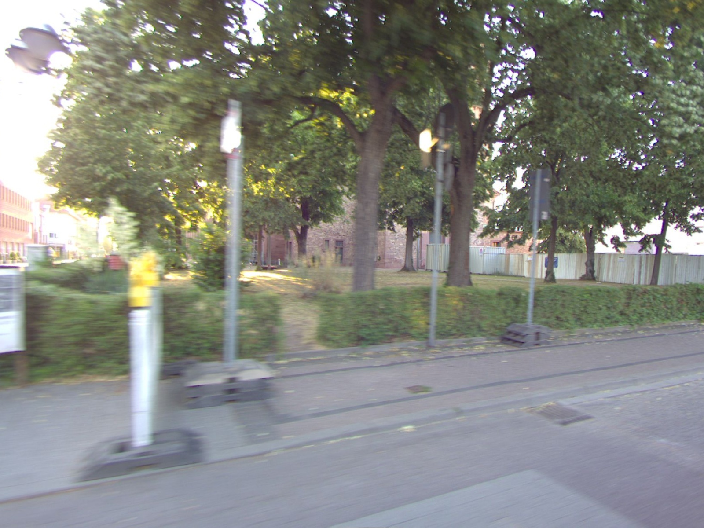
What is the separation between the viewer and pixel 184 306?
5.61 metres

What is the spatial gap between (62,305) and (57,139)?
48.2ft

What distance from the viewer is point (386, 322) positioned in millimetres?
7026

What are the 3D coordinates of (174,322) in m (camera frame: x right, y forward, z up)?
(-2.28, 5.69, -0.73)

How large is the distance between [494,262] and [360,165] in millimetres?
35019

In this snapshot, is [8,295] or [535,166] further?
[535,166]

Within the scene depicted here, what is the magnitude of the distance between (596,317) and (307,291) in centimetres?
726

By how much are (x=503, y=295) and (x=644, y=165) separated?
9656 millimetres

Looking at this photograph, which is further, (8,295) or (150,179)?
(150,179)

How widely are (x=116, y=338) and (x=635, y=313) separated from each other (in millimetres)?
10471

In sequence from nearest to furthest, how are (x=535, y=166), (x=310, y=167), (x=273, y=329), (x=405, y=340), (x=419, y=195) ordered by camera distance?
(x=273, y=329)
(x=405, y=340)
(x=535, y=166)
(x=310, y=167)
(x=419, y=195)

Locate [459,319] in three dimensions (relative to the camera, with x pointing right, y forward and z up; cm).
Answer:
(194, 771, -96)

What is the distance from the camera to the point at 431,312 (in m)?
7.08

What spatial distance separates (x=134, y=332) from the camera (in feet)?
17.9

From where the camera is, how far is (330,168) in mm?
14468

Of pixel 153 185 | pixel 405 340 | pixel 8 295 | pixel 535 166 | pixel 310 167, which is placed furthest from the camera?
pixel 153 185

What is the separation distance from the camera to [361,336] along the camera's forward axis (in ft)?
22.4

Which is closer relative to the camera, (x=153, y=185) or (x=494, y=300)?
(x=494, y=300)

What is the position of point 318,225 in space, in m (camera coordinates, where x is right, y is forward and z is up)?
(-3.47, 45.49, 3.86)

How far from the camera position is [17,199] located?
5846 centimetres

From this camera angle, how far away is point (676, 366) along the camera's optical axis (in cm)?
623

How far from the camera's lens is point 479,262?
129 feet

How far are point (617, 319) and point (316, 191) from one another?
1201 inches
